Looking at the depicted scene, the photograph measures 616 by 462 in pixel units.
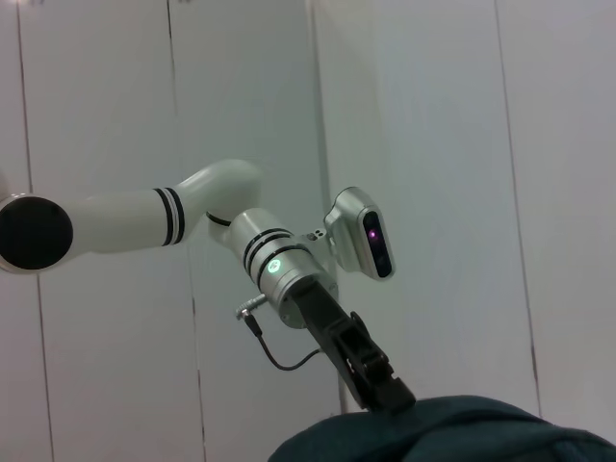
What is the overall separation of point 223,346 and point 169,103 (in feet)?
2.031

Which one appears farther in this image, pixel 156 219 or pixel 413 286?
pixel 413 286

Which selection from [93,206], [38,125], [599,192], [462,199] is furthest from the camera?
[38,125]

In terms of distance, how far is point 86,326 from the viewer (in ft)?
4.690

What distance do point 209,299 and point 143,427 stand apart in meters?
0.353

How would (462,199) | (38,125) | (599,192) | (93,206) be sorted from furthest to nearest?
(38,125)
(462,199)
(599,192)
(93,206)

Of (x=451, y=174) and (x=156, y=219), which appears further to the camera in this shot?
(x=451, y=174)

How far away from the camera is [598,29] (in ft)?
2.016

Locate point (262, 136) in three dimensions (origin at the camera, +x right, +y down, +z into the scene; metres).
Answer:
(-0.134, -0.247, 1.483)

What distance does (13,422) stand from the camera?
142.1 cm

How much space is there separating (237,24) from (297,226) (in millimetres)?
530

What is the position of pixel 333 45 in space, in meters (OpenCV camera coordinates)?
(0.044, -0.442, 1.380)

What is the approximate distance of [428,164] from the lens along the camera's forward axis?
0.979 meters

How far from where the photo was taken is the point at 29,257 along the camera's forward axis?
0.443 m

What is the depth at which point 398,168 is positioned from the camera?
3.574ft

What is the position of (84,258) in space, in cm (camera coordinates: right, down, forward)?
(-55.8, 6.2, 142.0)

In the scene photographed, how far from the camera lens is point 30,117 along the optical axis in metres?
1.401

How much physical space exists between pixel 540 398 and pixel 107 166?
110.6 cm

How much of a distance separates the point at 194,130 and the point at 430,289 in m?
0.760

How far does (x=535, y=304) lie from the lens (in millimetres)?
747

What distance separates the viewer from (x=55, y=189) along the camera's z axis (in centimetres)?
141.0

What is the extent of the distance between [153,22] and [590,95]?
112.6 cm

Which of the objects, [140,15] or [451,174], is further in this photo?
[140,15]
